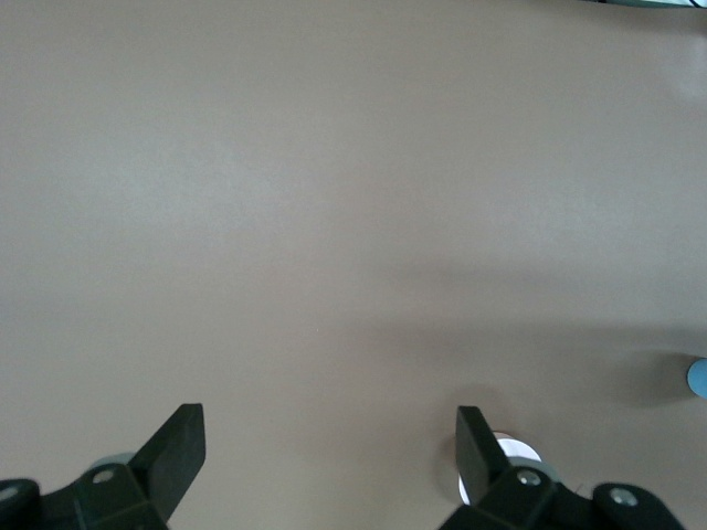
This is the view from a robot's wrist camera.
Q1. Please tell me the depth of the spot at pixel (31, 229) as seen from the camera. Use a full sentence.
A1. The distance from the camera to the spot at pixel (31, 229) comes out to 22.0 inches.

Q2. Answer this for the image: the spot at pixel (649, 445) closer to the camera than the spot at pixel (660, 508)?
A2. no

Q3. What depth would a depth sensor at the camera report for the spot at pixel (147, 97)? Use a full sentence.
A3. Measured from the camera, the spot at pixel (147, 97) is 21.7 inches away.

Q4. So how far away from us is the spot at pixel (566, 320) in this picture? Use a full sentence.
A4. Relative to the camera, the spot at pixel (566, 320) sits at a depth of 23.7 inches.

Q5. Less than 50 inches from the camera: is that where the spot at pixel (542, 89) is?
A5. yes

